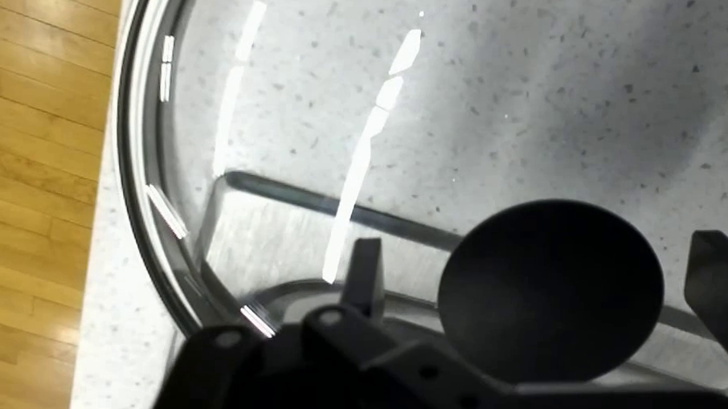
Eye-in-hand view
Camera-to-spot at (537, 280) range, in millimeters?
145 millimetres

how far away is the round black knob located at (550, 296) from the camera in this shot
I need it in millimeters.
146 millimetres

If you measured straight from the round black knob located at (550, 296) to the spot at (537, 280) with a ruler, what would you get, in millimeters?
5 millimetres

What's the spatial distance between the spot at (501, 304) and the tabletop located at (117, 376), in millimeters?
204 millimetres

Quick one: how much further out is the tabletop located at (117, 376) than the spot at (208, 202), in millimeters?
51 millimetres

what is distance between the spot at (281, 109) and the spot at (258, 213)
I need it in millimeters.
43 millimetres

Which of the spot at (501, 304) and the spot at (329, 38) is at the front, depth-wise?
the spot at (501, 304)

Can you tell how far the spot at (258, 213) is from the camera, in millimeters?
229 millimetres

